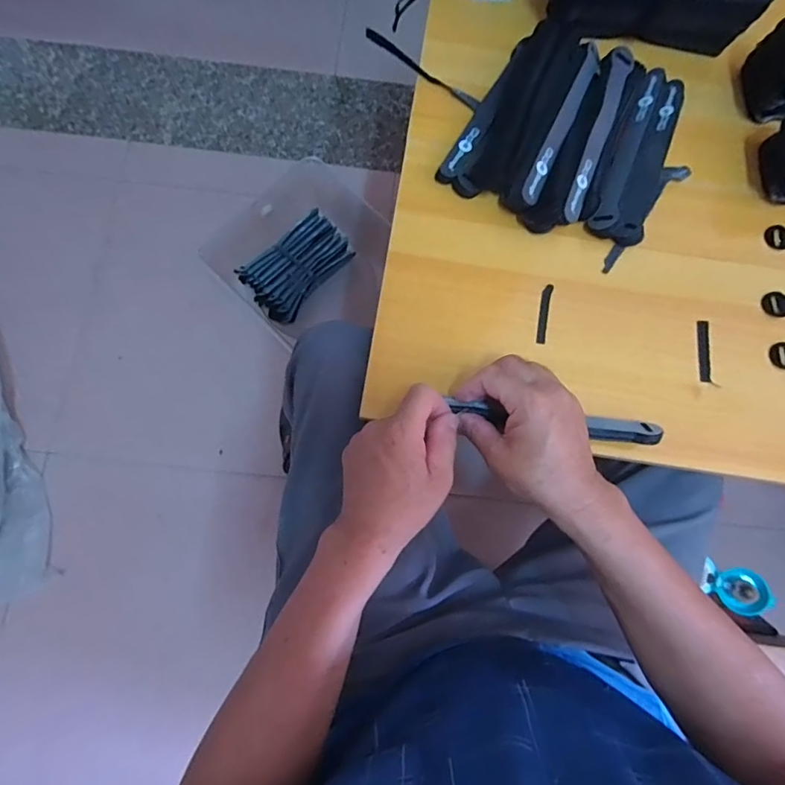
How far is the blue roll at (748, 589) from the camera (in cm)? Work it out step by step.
Edge pixels: (714, 592), (771, 592)
True span ≈ 8.2 cm
Span in pixels = 771 - 714 = 57 px
Focal length ≈ 460 px
Distance = focal length * true span / span in pixels = 460 * 8.2 / 57 = 66.2 cm
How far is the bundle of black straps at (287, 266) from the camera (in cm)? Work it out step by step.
Edge pixels: (255, 303), (343, 234)
True span ≈ 22.8 cm
Span in pixels = sqrt((343 - 255)^2 + (303 - 234)^2) = 112 px
Distance = focal length * true span / span in pixels = 460 * 22.8 / 112 = 93.6 cm
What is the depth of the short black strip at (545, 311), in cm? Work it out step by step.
Edge pixels: (548, 284), (539, 344)
True span ≈ 5.9 cm
Span in pixels = sqrt((548 - 539)^2 + (344 - 284)^2) = 61 px
Distance = focal length * true span / span in pixels = 460 * 5.9 / 61 = 44.5 cm
